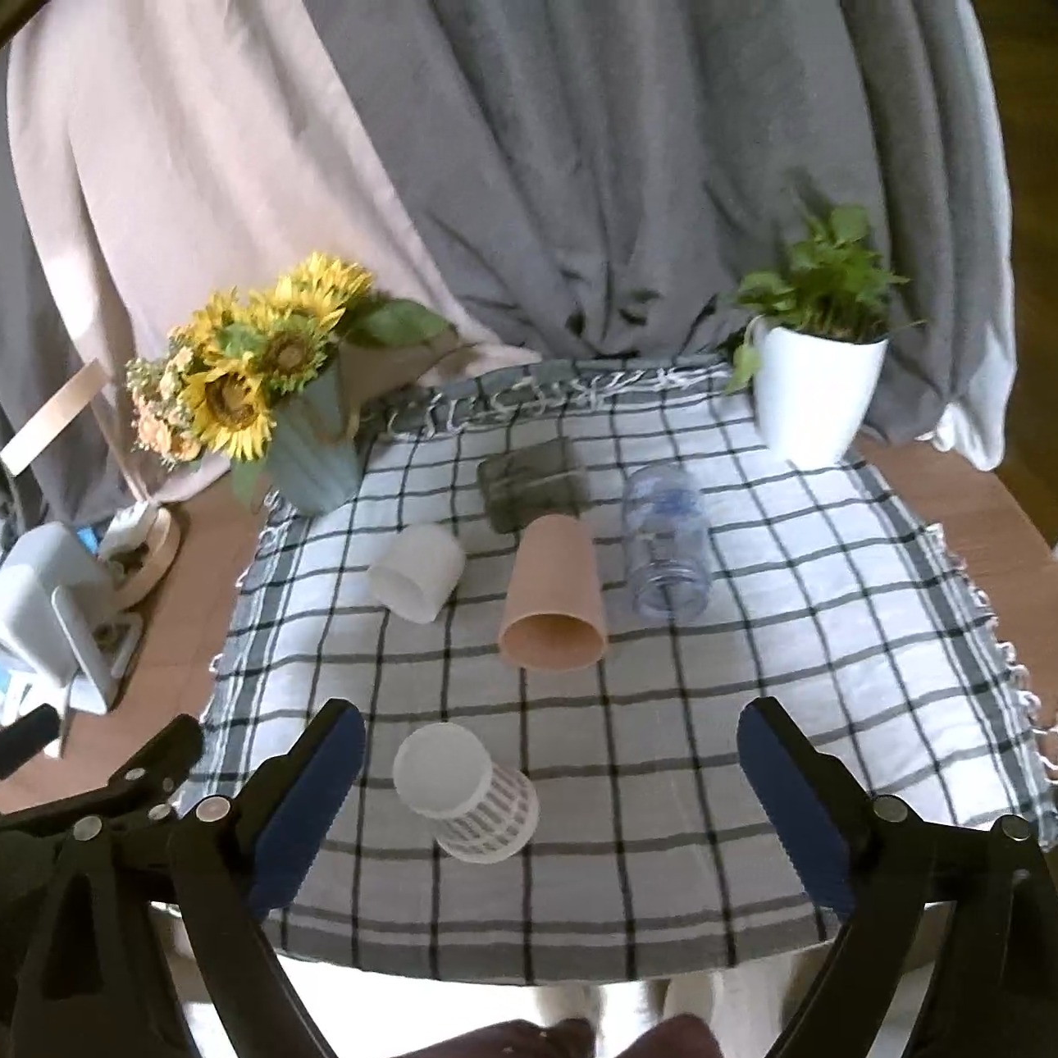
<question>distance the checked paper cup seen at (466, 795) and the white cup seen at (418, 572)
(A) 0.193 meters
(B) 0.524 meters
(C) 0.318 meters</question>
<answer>A</answer>
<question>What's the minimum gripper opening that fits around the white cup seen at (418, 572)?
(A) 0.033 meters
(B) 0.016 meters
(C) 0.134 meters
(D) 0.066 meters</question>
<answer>D</answer>
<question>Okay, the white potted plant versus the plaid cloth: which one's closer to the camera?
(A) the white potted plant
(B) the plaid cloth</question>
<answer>B</answer>
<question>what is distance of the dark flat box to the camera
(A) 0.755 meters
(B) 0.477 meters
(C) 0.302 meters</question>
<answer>B</answer>
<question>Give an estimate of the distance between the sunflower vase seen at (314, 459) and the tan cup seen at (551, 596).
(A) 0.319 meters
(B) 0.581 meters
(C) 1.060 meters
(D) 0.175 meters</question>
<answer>A</answer>
